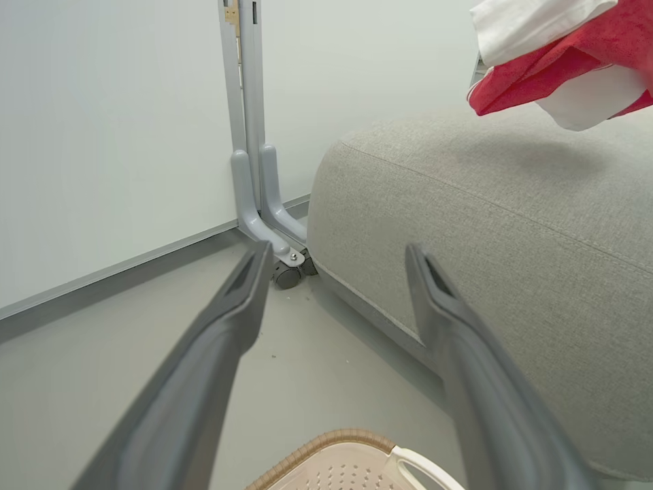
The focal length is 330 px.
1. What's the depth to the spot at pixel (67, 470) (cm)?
Its depth is about 40.6 centimeters.
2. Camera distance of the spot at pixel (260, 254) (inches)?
Somewhere near 3.9 inches.
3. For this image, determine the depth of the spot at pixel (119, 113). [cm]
50.2 centimeters or so.
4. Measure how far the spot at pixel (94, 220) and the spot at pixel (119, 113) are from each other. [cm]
Around 18.2 centimeters, point to point.
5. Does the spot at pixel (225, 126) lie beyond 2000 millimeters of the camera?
no
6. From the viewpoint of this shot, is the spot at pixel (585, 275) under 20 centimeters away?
no
